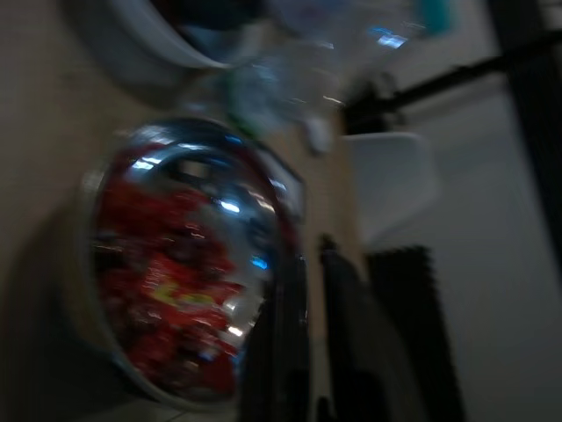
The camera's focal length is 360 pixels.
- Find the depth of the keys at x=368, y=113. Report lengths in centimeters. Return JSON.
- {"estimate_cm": null}
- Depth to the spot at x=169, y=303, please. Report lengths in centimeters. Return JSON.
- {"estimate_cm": 24.6}
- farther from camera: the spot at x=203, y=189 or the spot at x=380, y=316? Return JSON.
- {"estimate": "spot at x=203, y=189"}
